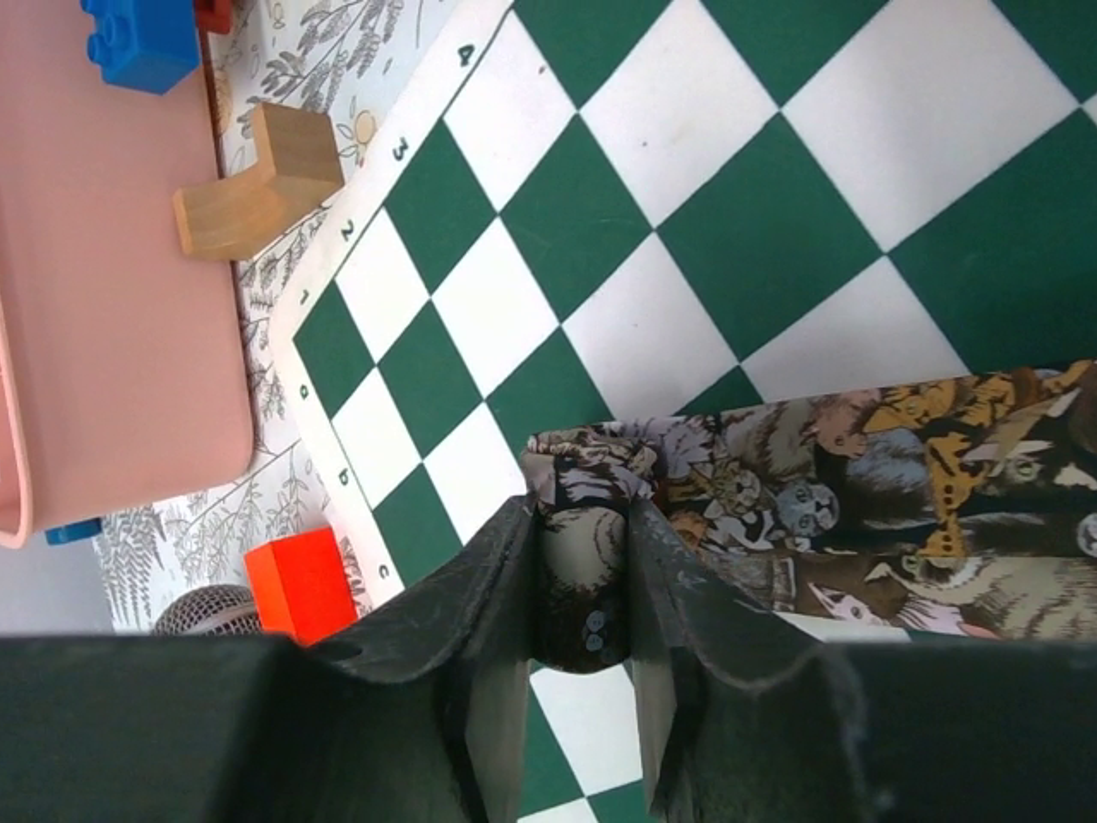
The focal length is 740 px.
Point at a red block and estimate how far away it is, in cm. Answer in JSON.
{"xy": [293, 566], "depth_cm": 26.3}
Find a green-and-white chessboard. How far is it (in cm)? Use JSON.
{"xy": [713, 204], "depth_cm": 16.0}
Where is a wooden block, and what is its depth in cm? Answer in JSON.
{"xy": [239, 210], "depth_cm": 27.0}
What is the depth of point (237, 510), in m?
0.33
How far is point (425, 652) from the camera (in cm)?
7.2
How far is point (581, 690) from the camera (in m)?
0.20
